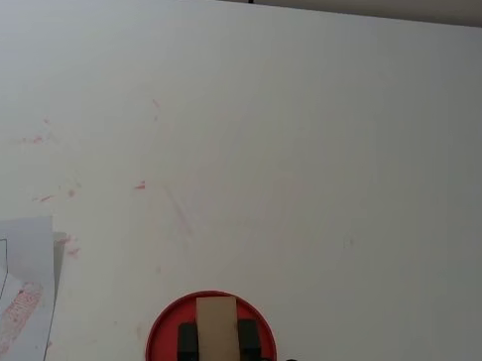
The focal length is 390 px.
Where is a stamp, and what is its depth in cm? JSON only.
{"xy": [15, 315], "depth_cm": 20.4}
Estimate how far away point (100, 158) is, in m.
0.27
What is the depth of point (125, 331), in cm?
20.7
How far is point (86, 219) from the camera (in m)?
0.24
